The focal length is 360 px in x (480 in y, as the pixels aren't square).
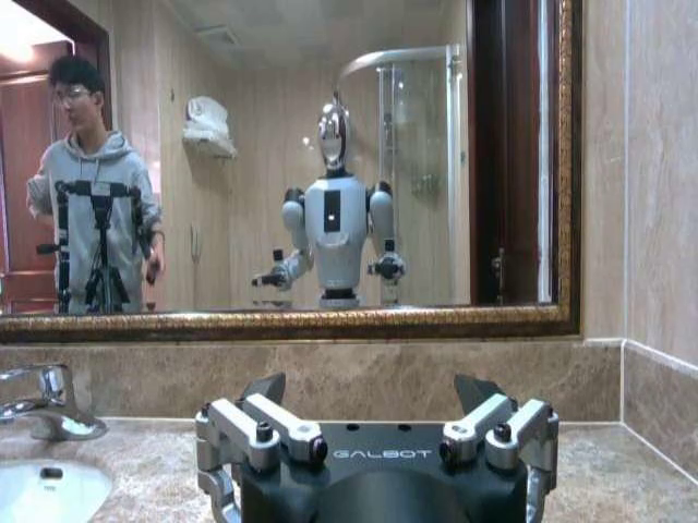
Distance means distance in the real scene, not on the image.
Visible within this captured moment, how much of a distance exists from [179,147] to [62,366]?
6.747 feet

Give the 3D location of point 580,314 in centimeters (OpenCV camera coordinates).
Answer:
(44.9, 6.5, 69.3)

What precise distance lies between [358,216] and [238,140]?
2127 mm

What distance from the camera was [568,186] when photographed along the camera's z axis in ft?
2.218

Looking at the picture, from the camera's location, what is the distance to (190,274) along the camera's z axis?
2607 millimetres

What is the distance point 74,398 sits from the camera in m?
0.741

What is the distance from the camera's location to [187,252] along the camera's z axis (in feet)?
8.479

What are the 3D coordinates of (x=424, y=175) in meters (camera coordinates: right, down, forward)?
(0.535, -0.522, 2.613)

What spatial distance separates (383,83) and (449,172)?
65.4cm

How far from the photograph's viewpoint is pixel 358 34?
3036 millimetres

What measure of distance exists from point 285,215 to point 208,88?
6.255ft

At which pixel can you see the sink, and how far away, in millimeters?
(45, 484), 598 millimeters

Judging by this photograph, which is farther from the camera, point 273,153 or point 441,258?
point 273,153

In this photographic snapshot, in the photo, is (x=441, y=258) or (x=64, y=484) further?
(x=441, y=258)

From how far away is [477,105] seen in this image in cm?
177.7

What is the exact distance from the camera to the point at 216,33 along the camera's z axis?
292.6cm

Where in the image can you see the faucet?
[45,401]

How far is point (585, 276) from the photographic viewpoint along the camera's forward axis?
69.7 cm

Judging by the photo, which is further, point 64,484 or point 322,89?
point 322,89
